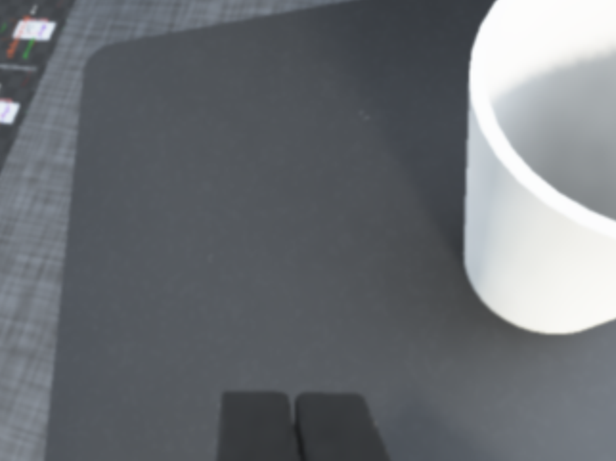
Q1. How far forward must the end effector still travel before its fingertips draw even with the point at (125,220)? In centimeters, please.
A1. 16.5 centimeters.

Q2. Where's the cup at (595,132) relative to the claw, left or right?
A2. Right.

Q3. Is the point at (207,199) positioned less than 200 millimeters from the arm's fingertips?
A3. Yep.

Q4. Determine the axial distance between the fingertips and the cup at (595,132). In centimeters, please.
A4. 9.5 centimeters.

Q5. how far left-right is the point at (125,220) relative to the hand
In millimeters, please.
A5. 63 millimeters to the left.

